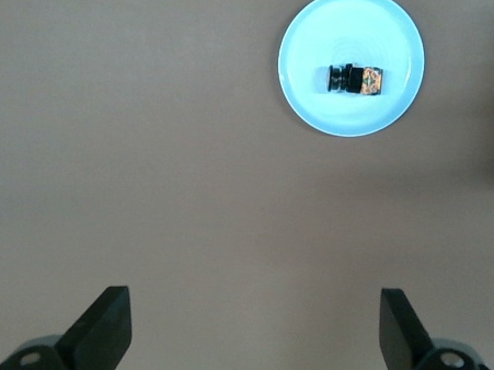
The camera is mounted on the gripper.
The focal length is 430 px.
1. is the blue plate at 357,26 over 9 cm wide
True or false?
True.
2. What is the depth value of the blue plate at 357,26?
Around 21.6 in.
